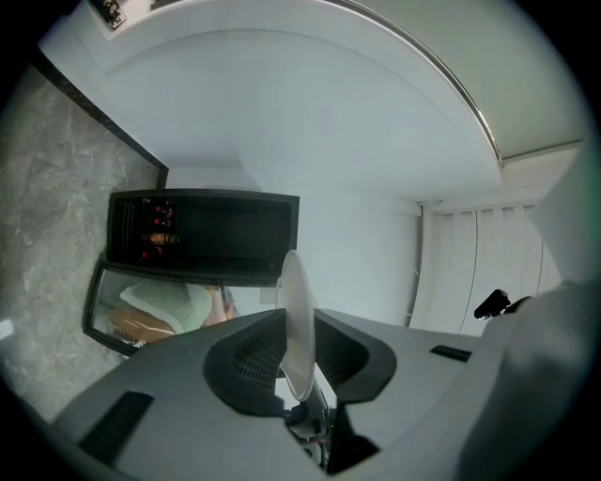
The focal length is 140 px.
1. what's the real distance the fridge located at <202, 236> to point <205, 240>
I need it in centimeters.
3.4
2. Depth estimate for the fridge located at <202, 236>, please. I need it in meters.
0.765
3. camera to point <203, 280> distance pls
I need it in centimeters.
46.4
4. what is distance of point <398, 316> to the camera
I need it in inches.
56.4
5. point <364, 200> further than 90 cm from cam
yes
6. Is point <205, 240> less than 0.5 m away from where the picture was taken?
no
